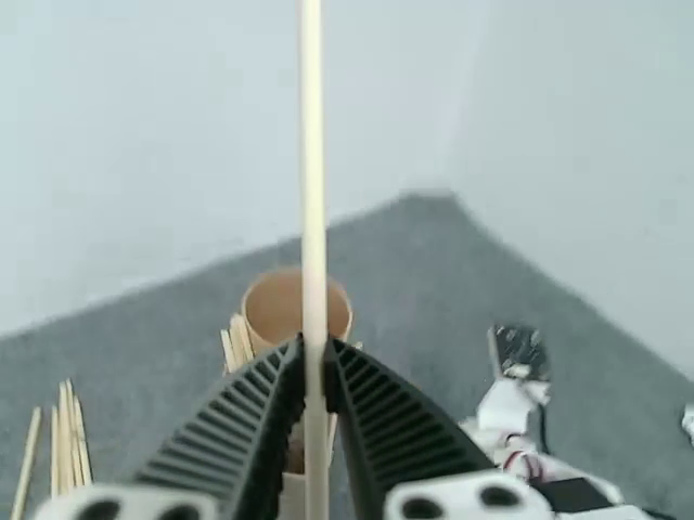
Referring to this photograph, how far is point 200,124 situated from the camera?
47.9 centimetres

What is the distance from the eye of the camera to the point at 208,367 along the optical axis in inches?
19.55

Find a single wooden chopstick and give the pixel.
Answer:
(313,163)

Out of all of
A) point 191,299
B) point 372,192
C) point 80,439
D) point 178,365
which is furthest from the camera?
point 372,192

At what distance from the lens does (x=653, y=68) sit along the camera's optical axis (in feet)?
1.629

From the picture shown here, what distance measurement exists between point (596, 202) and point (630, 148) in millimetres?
73

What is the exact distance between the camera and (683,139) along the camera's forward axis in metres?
0.499

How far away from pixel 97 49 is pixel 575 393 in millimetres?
571

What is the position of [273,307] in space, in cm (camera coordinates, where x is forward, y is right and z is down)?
(36.2, -5.3, 3.5)

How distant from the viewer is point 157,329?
0.521 metres

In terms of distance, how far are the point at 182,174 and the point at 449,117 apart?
1.295 ft

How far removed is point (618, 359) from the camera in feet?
1.953

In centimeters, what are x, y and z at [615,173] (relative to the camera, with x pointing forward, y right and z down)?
(56.2, 30.8, -9.9)

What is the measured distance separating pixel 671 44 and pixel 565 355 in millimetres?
347

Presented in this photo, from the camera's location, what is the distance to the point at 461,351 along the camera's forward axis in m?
0.565

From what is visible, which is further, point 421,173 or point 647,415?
point 421,173

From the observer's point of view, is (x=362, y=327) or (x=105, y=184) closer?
(x=105, y=184)

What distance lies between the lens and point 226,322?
543 mm
